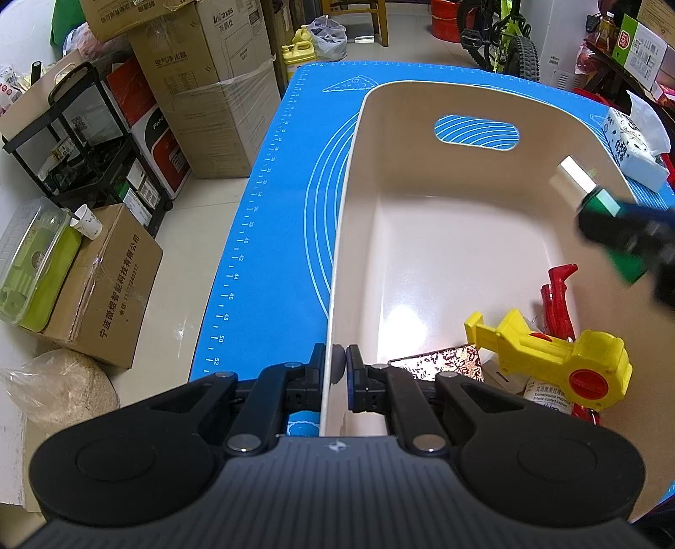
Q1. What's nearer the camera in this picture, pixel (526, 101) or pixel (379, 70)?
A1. pixel (526, 101)

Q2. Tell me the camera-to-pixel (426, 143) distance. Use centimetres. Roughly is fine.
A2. 25 cm

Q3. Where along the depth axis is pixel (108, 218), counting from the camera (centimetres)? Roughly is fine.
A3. 65 cm

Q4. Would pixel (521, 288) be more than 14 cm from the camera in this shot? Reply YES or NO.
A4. YES

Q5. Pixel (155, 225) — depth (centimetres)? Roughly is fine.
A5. 89 cm

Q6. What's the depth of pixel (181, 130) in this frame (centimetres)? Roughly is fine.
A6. 81 cm

